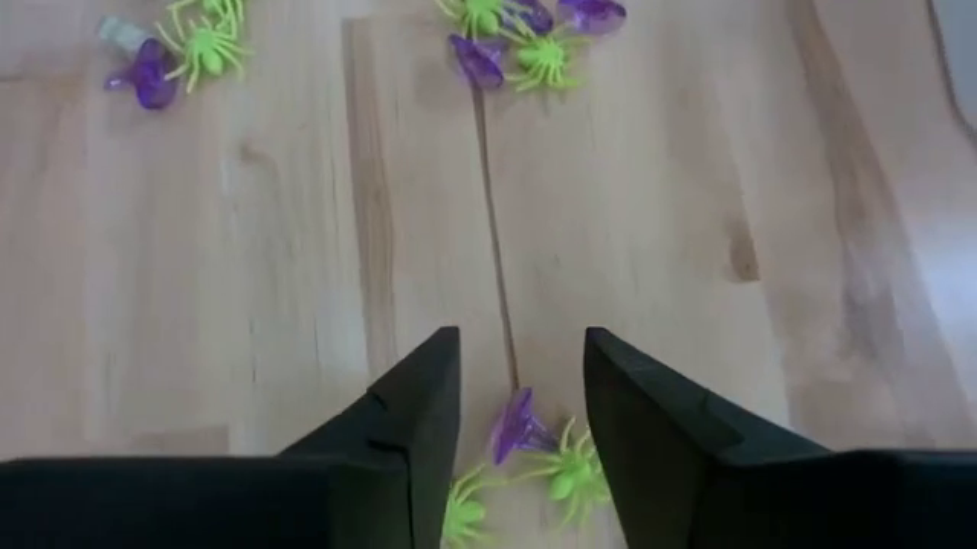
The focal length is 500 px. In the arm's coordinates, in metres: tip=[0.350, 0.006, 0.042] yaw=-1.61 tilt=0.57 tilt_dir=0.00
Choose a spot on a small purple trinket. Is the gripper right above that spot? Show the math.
Small purple trinket: at (521, 433)
Where the gripper would land: (523, 364)
Gap right in the image: about -0.001 m
Gap up in the image: about -0.021 m
Image right, in the arm's axes = (cos(yaw), sin(yaw)) = (cos(-1.61), sin(-1.61)) = (-0.039, -0.999)
Image up, in the arm's axes = (-sin(yaw), cos(yaw)) = (0.999, -0.039)
Move = gap right * image right + gap up * image up = -0.001 * (-0.039, -0.999) + (-0.021) * (0.999, -0.039) = (-0.021, 0.002) m
Goal = tip + move = (0.350, 0.006) + (-0.021, 0.002) = (0.329, 0.008) m
Distance to move = sqrt((-0.021)^2 + 0.002^2) = 0.021 m
Lined up (within 0.02 m)? 0.021 >= 0.02, so no
